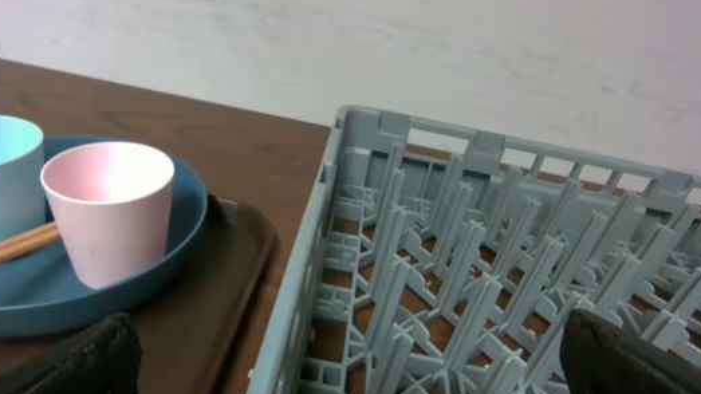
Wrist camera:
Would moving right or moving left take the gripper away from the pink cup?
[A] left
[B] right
B
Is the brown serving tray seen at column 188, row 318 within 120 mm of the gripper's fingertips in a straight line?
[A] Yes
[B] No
B
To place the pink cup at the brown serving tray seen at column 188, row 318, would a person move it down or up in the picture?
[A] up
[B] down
B
